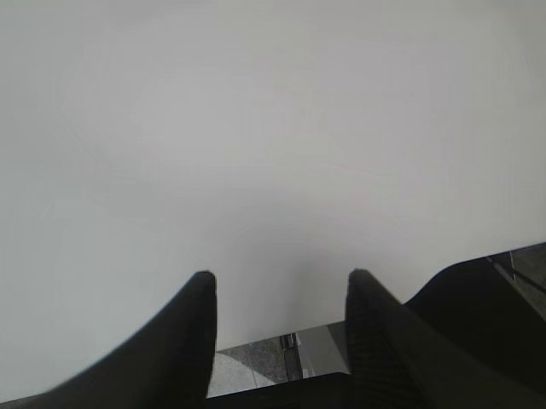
[INFO] distance camera to the spot at (291, 232): 328 millimetres
[INFO] camera-to-spot at (494, 71) distance: 331 millimetres
[INFO] the spot at (384, 394) depth value: 87 millimetres
[INFO] camera-to-spot at (238, 81) distance: 323 millimetres
[INFO] the spot at (204, 195) z distance from camera: 325 millimetres
[INFO] deeper of the spot at (334, 354) and the spot at (136, 116): the spot at (334, 354)
[INFO] point-to-point distance the spot at (384, 394)–the spot at (291, 232): 242 millimetres
